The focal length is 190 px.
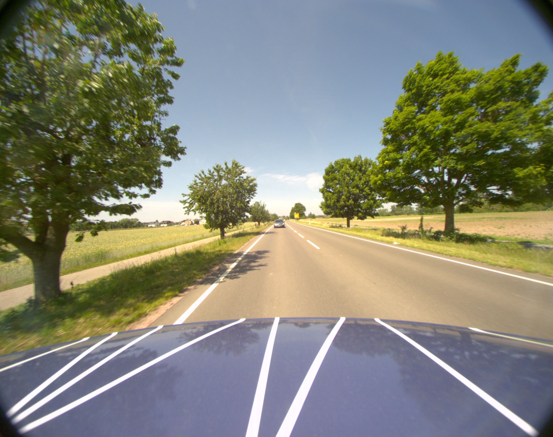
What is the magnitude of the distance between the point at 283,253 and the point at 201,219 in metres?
11.2

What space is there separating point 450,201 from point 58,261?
1646cm

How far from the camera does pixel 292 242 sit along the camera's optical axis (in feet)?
43.8

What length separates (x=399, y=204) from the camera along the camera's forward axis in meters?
13.6

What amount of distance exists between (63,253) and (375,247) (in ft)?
38.7

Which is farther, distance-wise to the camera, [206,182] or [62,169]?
[206,182]

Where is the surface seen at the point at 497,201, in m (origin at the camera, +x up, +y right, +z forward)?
(1.03, 11.84, 10.44)

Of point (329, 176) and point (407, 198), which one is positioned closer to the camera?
point (407, 198)

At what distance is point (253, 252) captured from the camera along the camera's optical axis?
32.6ft

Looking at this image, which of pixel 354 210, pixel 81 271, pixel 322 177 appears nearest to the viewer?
pixel 81 271

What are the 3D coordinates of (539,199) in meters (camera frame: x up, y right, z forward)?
(0.95, 11.77, 8.74)

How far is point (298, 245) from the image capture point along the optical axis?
37.8ft

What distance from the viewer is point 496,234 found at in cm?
1777

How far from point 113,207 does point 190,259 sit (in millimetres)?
4722

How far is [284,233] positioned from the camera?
21638 millimetres

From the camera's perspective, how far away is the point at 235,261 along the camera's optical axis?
7762mm

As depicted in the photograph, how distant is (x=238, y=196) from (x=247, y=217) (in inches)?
123

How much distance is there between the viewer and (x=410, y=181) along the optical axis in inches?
449

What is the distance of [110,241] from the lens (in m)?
22.2

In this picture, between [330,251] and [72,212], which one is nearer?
[72,212]

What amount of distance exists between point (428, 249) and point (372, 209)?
1527 centimetres

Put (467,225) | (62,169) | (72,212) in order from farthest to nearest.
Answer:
(467,225) > (62,169) > (72,212)

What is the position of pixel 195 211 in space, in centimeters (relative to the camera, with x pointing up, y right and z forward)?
(84, -773, 1838)
